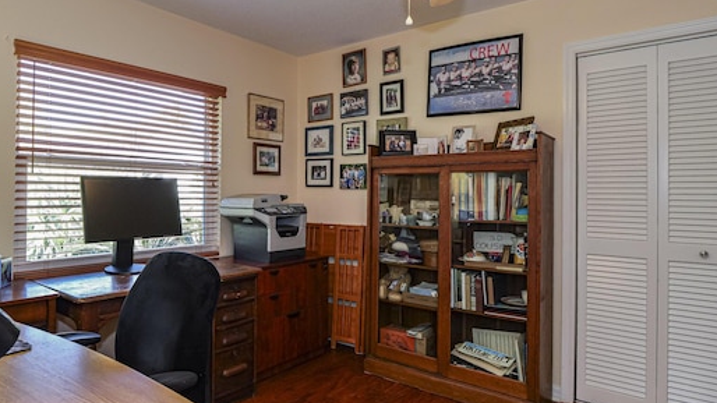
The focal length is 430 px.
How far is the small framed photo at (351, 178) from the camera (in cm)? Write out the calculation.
Edges: (339, 176), (367, 176)
Real size ≈ 24.1 cm
Size in pixels = 367 - 339 = 28 px
Distance = focal length · real size / size in pixels = 430 · 24.1 / 28 = 370.1 cm
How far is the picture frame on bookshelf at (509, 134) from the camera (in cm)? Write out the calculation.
Edges: (495, 132), (533, 125)
Real size ≈ 25.8 cm
Size in pixels = √((533 - 495)² + (132 - 125)²) = 39 px
Distance = focal length · real size / size in pixels = 430 · 25.8 / 39 = 284.5 cm
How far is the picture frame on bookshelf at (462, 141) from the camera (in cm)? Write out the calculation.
Edges: (462, 127), (462, 152)
Real size ≈ 18.0 cm
Size in pixels = 152 - 127 = 25 px
Distance = focal length · real size / size in pixels = 430 · 18.0 / 25 = 309.6 cm
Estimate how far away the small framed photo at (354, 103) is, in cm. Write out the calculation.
Edges: (354, 89), (354, 118)
Real size ≈ 24.3 cm
Size in pixels = 118 - 89 = 29 px
Distance = focal length · real size / size in pixels = 430 · 24.3 / 29 = 360.3 cm
